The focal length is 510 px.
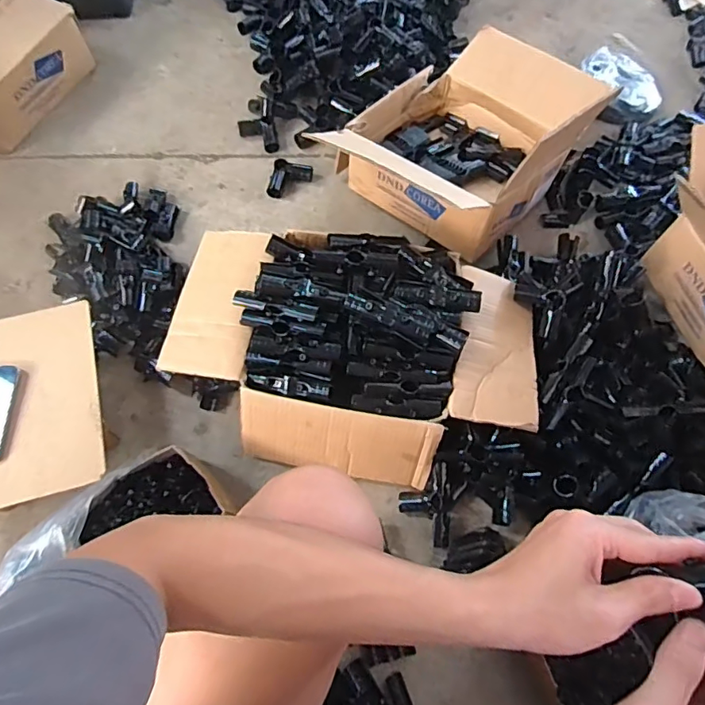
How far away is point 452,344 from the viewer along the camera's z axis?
2.441 feet

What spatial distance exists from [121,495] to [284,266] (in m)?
0.420

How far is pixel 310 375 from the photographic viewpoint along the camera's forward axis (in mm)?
745

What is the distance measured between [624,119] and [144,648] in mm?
1328

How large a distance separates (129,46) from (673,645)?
1.517m

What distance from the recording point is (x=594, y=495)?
0.751 metres

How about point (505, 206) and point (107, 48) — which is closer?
point (505, 206)

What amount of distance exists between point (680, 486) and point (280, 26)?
1.261 metres

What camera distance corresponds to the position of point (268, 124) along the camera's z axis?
3.622 feet

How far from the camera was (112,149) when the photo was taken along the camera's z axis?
1100 millimetres

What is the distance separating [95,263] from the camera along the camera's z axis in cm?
92.7

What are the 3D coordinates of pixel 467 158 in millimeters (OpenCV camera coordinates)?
(229, -387, 1015)

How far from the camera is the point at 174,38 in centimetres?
126.2

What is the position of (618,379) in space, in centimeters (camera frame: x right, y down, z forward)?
(42.0, 4.3, 80.5)

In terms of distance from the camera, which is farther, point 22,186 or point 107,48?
point 107,48

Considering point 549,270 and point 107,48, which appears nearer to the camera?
point 549,270

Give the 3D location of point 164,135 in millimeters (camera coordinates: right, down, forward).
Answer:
(-414, -478, 1122)

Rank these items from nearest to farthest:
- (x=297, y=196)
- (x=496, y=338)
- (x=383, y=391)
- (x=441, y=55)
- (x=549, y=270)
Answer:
(x=383, y=391), (x=496, y=338), (x=549, y=270), (x=297, y=196), (x=441, y=55)

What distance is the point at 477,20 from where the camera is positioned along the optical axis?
1.327 metres

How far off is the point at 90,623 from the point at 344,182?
3.136 feet

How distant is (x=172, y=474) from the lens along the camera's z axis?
0.766 m

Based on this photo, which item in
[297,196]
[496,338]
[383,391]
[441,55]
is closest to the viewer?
[383,391]

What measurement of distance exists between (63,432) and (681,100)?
4.879ft
